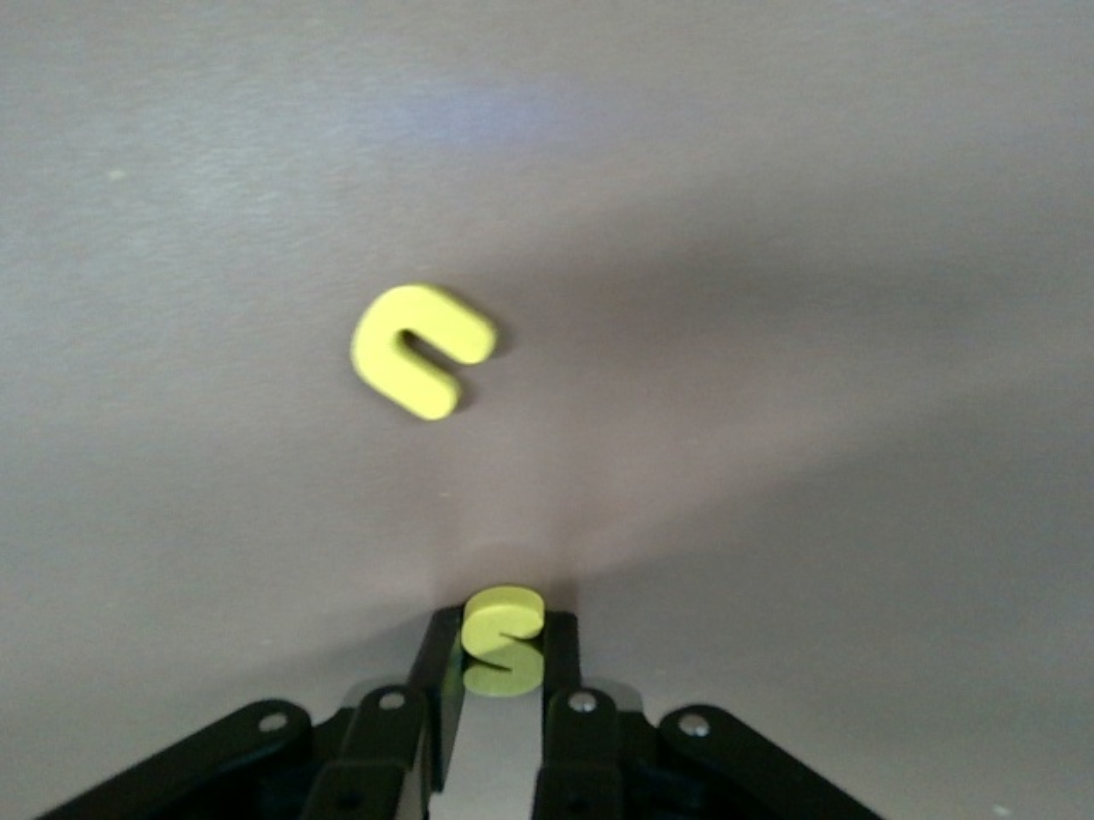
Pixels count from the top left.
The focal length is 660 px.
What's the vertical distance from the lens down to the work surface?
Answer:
The lens's height over the work surface is 13.9 cm.
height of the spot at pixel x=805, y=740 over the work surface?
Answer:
Measured up from the work surface, the spot at pixel x=805, y=740 is at 0.0 cm.
